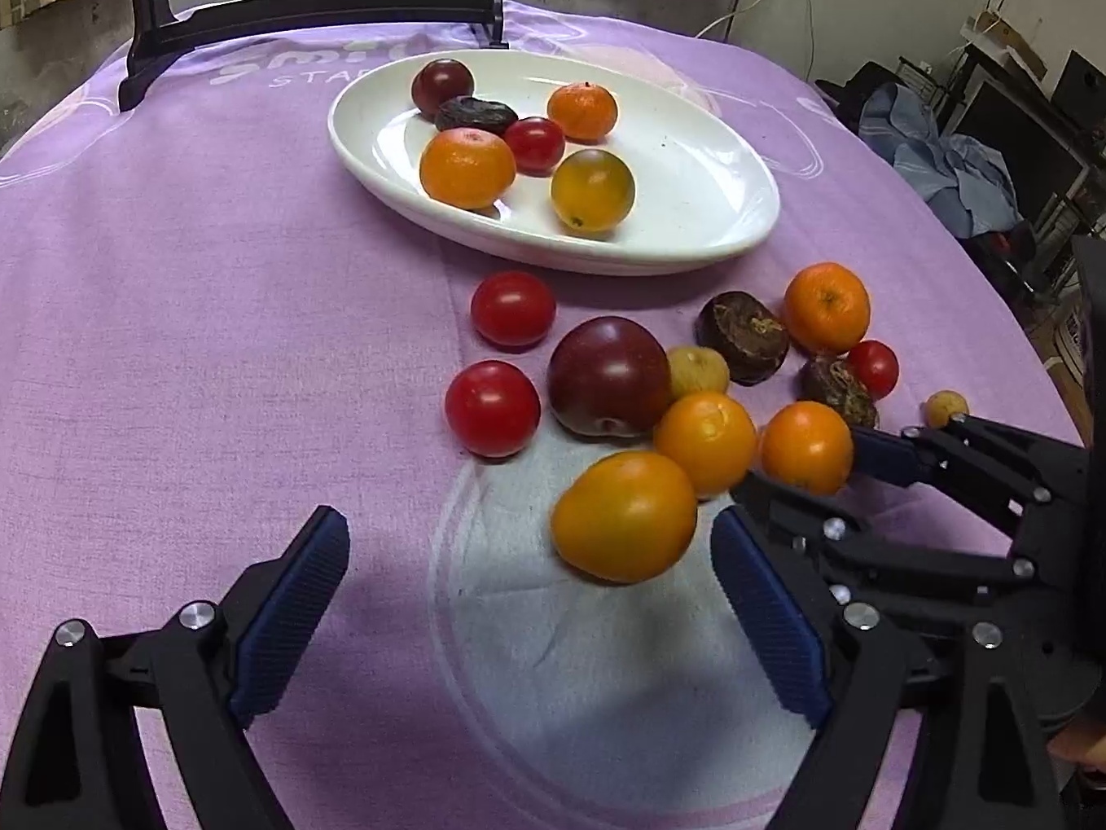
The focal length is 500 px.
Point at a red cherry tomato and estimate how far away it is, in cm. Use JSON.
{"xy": [493, 404], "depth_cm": 14.6}
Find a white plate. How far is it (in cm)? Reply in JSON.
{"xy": [705, 195], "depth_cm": 27.7}
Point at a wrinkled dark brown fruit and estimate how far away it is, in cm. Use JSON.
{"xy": [737, 327], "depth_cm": 19.4}
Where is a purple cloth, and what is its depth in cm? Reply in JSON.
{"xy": [167, 338], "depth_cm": 16.4}
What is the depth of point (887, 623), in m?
0.06
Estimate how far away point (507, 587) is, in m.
0.14
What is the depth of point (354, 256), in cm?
20.6
